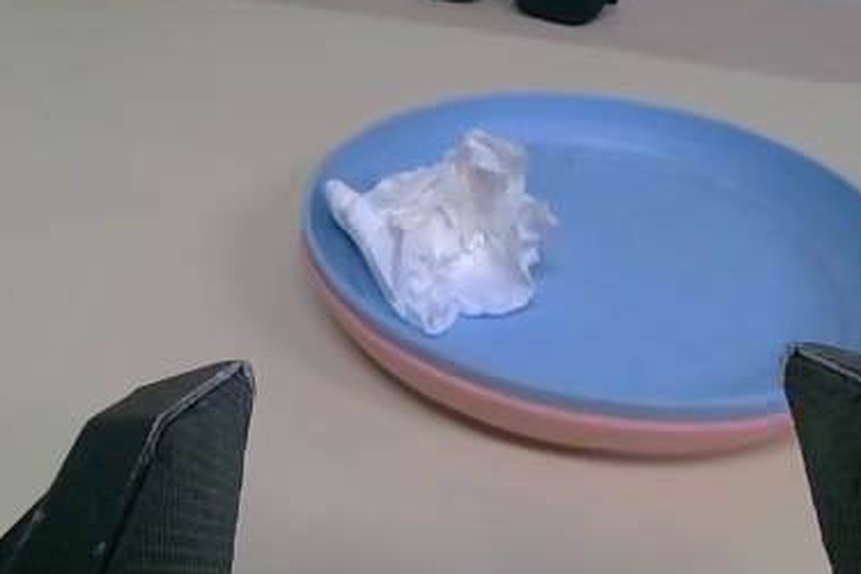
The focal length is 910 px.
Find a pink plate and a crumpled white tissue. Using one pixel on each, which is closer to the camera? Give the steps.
Pink plate: at (621, 425), depth ≈ 22.5 cm
Crumpled white tissue: at (448, 233), depth ≈ 28.8 cm
Comparison: 22.5 < 28.8
Answer: pink plate
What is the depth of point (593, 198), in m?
0.355
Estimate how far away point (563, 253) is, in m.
0.323
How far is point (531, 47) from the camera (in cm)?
53.4
